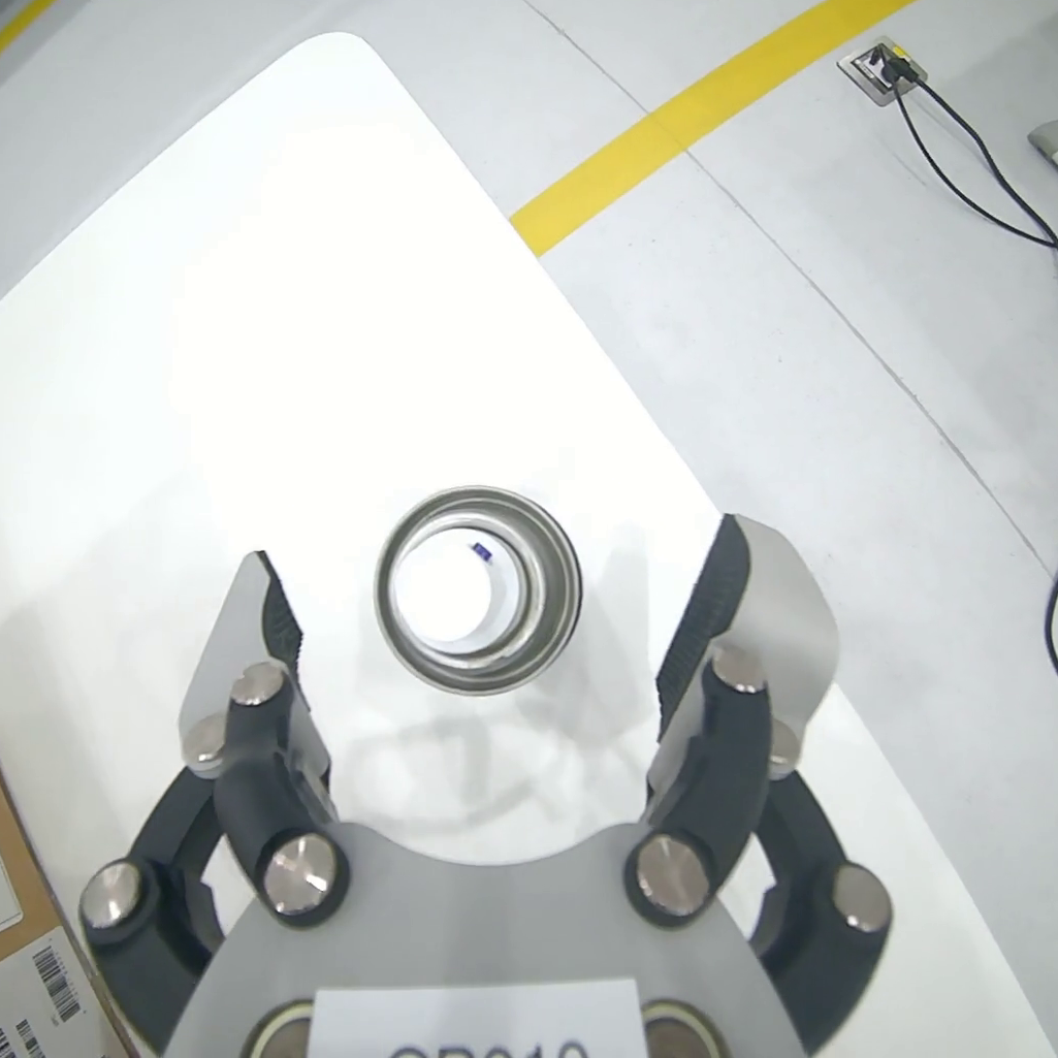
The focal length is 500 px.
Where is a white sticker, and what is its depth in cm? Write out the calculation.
Pixel: (480, 1019)
Opposite edges: (313, 1017), (641, 1017)
Span in the image = 641 - 313 = 328 px
Real span ≈ 3.4 cm
Depth = focal length × real span / span in the image = 500 × 3.4 / 328 = 5.2 cm
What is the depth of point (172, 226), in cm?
23.1
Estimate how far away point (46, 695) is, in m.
0.222
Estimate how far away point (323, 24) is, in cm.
103.8
